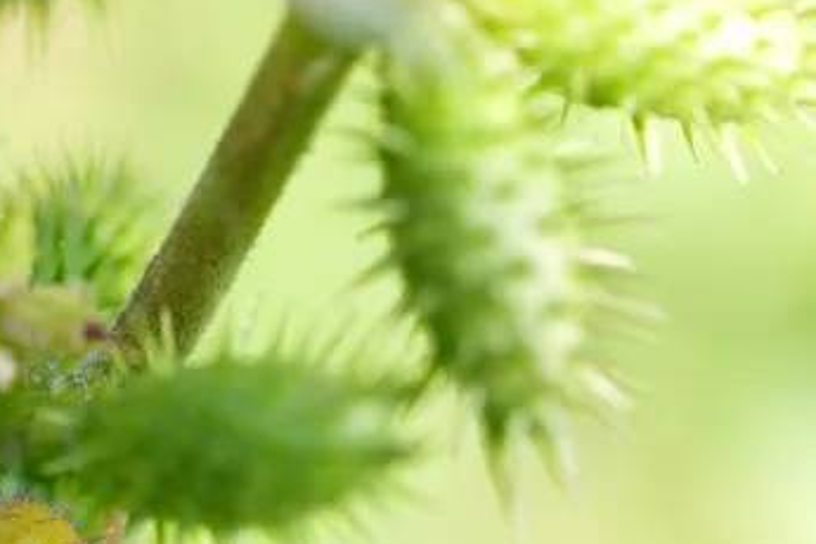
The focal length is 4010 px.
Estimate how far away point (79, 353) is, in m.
0.194
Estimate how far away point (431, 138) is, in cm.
17.3
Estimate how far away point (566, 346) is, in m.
0.173
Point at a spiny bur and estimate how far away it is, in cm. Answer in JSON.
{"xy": [493, 240], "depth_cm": 17.1}
